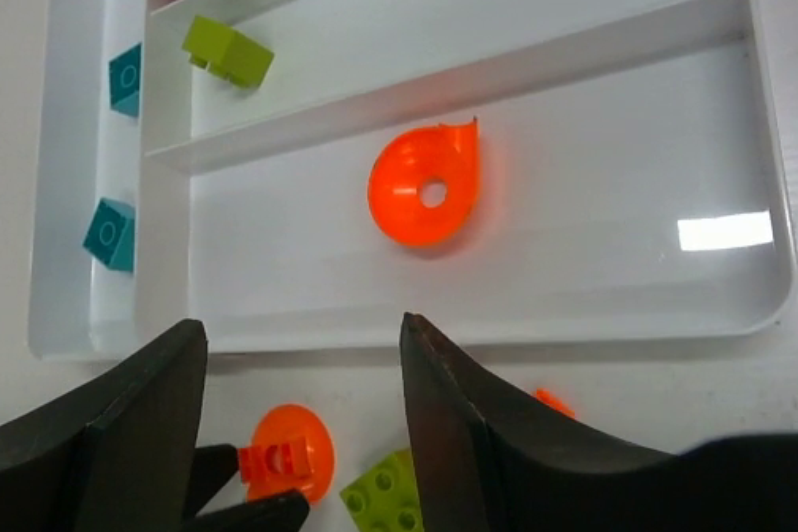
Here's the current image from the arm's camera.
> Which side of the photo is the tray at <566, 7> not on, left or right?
left
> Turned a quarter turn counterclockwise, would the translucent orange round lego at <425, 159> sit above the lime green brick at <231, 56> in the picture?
yes
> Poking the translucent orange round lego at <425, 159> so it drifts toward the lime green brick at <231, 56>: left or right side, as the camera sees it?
right
